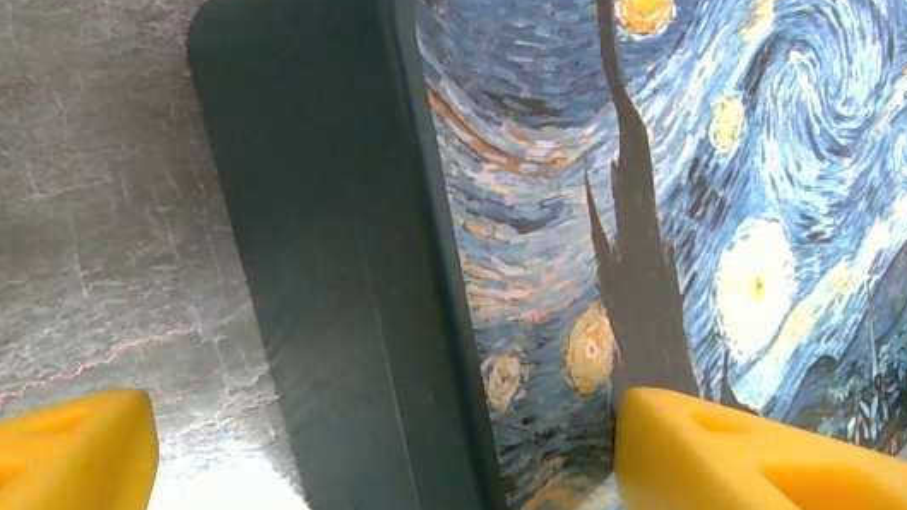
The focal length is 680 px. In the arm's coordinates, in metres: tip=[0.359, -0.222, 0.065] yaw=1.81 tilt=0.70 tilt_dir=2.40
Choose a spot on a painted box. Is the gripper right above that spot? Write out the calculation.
Painted box: pixel (574, 137)
Going straight down, the gripper lands at: (381, 421)
Gap right in the picture ≈ 0.015 m
Gap up in the picture ≈ 0.040 m
Picture right, in the arm's axes = (cos(yaw), sin(yaw)) = (cos(1.81), sin(1.81)) = (-0.237, 0.972)
Picture up, in the arm's axes = (-sin(yaw), cos(yaw)) = (-0.972, -0.237)
Move = gap right × picture right + gap up × picture up = 0.015 × (-0.237, 0.972) + 0.040 × (-0.972, -0.237) = (-0.042, 0.005) m
Goal = tip + move = (0.359, -0.222) + (-0.042, 0.005) = (0.317, -0.217) m
Distance to move = √((-0.042)² + 0.005²) = 0.042 m
Lined up (within 0.02 m)? 0.042 ≥ 0.02, so no
